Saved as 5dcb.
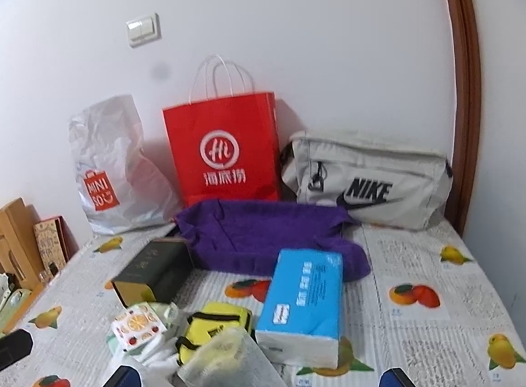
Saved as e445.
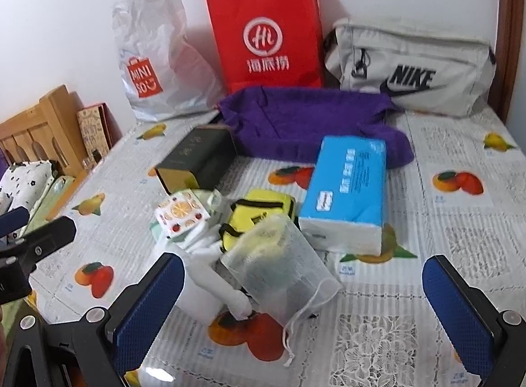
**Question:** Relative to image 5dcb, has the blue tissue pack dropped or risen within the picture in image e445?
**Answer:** risen

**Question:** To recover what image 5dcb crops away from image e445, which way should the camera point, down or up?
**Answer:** down

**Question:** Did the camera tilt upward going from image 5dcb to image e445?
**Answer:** no

